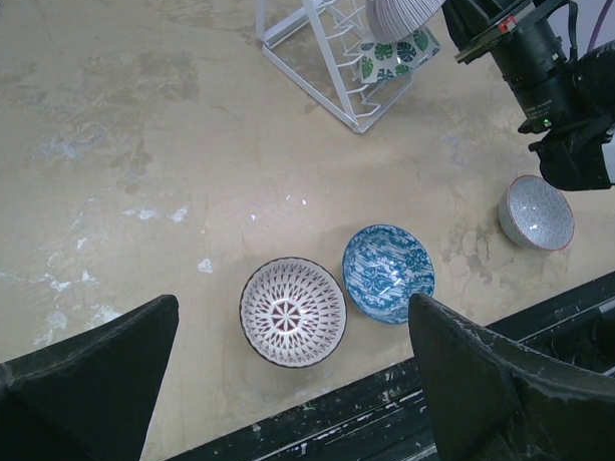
* **depth to the rack at pixel [334, 72]:** 518 mm
* **depth to pixel [436, 369]:** 114 mm
* **camera-to-pixel [31, 131] distance:** 451 mm
* **distance between the mauve at pixel [292, 312] and the rack at pixel [334, 72]:** 316 mm
* **d(the green-and-white bowl at pixel [394, 55], pixel [31, 131]):** 440 mm
* **measured depth of the mauve at pixel [292, 312]:** 446 mm
* **pixel [546, 238] distance from viewpoint:** 563 mm
* **the green-and-white bowl at pixel [394, 55] depth (from camera):** 486 mm
